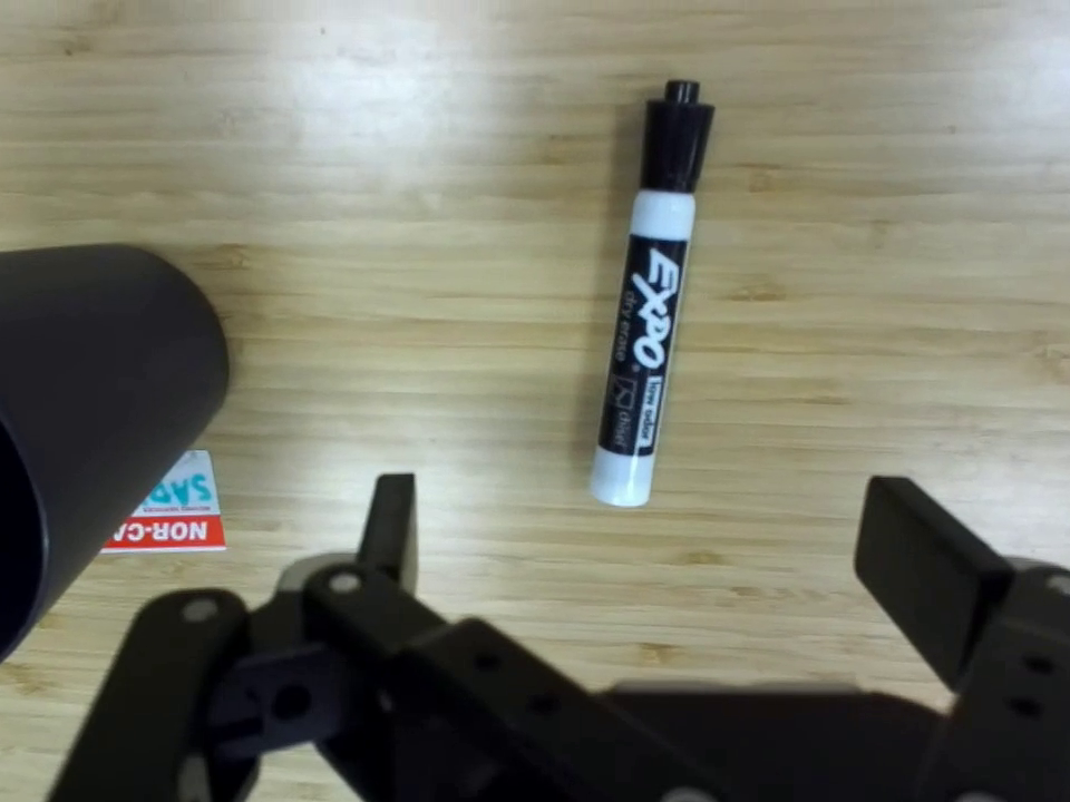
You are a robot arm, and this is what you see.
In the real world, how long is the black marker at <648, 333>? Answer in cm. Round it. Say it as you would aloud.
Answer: twelve centimetres
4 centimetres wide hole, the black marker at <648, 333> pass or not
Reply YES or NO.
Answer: YES
